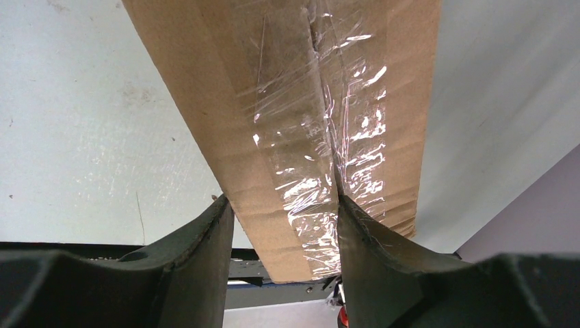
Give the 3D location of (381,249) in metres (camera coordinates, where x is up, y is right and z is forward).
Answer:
(-0.023, 0.025, 0.082)

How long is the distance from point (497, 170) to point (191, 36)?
0.555 metres

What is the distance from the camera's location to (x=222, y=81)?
101 mm

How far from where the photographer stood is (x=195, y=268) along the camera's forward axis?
84mm

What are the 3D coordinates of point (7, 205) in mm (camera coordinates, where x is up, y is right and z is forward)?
(-31, -219, 224)

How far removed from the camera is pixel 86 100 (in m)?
0.197

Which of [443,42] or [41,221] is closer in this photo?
[41,221]

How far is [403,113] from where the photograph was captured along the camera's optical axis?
12.5 cm

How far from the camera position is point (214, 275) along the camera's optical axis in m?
0.103

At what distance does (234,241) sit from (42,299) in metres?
0.332

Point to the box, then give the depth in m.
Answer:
[287, 102], 0.109 m

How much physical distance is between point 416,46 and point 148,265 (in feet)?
0.362

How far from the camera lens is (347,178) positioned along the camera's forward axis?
13.9cm

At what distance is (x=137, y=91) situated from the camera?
8.08 inches

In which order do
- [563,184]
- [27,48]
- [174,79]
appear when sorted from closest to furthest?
[174,79] < [27,48] < [563,184]

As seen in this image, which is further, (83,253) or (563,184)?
(563,184)

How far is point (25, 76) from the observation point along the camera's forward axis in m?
0.176

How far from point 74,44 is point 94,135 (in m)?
0.065
